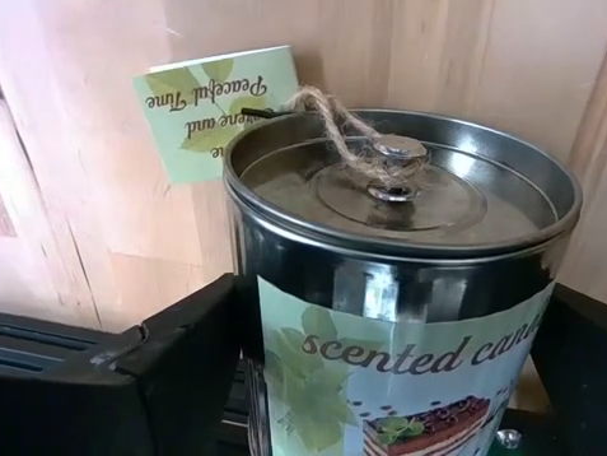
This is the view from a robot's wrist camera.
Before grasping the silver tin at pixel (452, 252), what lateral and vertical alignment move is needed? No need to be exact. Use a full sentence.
To point right at the silver tin at pixel (452, 252), I need to shift 1cm right and 3cm up.
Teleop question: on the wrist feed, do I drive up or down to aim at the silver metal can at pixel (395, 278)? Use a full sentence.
Going by the hand-eye camera, the hand must shift toward the silver metal can at pixel (395, 278) up.
